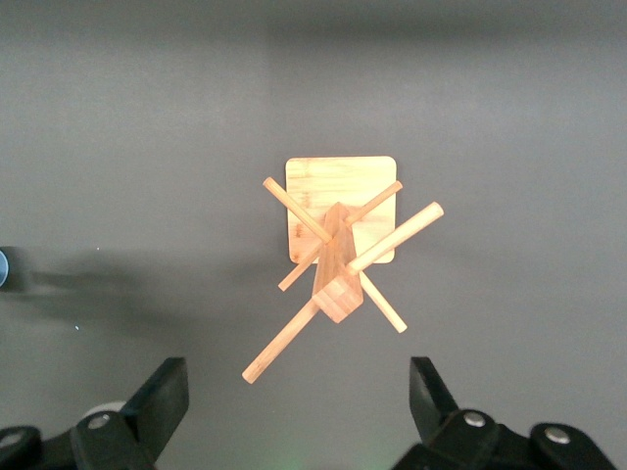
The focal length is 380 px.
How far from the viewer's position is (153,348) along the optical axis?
65.0 cm

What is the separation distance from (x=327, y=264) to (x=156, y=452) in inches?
7.29

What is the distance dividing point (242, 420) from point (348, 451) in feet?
0.650

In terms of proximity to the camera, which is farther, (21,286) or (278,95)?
(21,286)

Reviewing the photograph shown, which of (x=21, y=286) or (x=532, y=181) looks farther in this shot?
(x=21, y=286)

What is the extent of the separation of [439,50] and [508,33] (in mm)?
96

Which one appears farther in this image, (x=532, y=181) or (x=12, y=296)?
(x=12, y=296)

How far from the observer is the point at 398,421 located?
0.659 meters

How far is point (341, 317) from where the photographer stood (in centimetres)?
24.9

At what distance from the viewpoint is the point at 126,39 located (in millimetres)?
546

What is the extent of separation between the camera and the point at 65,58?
55.5cm

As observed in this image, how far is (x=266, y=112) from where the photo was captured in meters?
0.558

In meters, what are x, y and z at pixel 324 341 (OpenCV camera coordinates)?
(0.014, 0.175, 0.633)

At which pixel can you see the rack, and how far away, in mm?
(338, 251), 308 mm

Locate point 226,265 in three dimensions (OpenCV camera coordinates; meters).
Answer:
(-0.144, 0.047, 0.612)

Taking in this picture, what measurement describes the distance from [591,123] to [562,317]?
0.300m

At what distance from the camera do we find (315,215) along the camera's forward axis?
0.576m

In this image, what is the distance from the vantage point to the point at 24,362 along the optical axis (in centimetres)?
66.9
